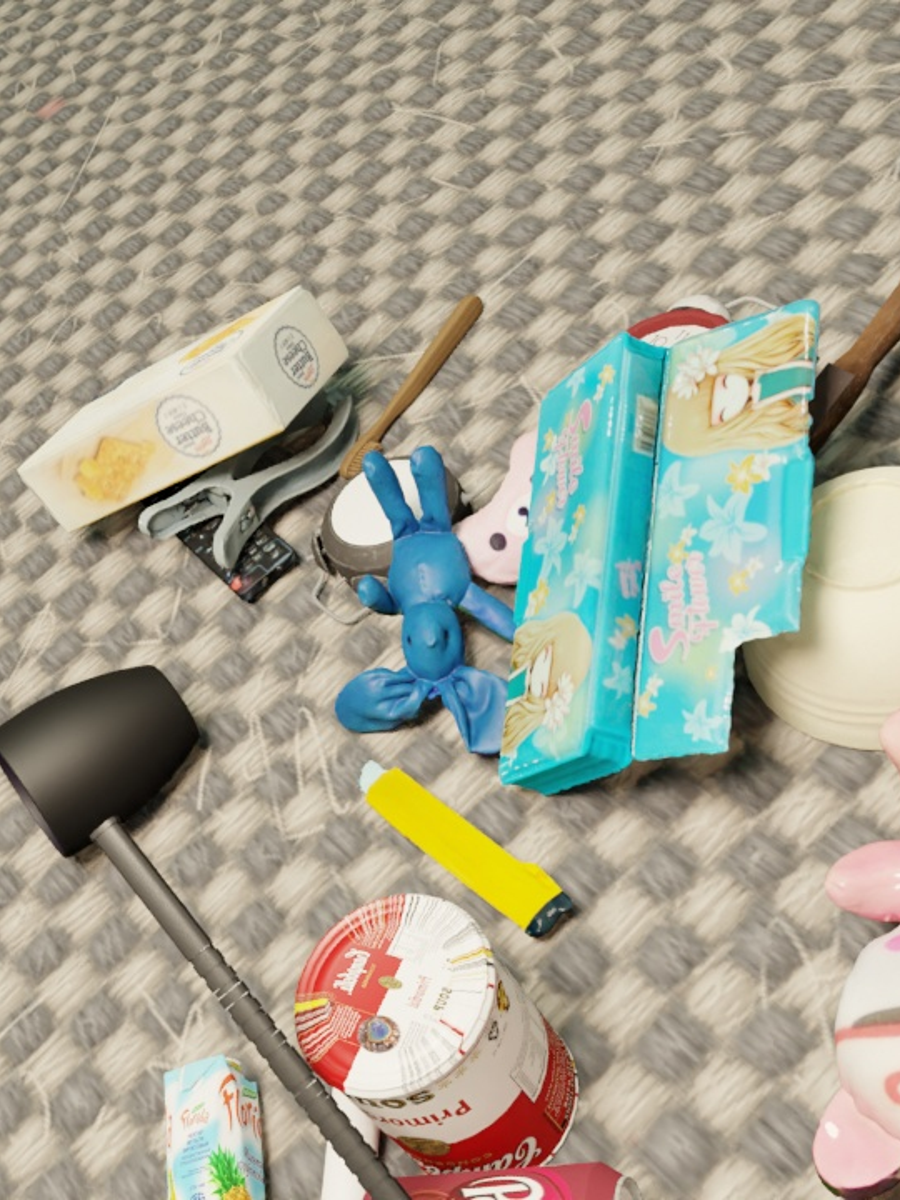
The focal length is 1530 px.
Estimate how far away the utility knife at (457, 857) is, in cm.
77.9
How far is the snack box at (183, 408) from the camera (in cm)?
99.5
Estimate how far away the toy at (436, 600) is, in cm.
83.9
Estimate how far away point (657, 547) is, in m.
0.718
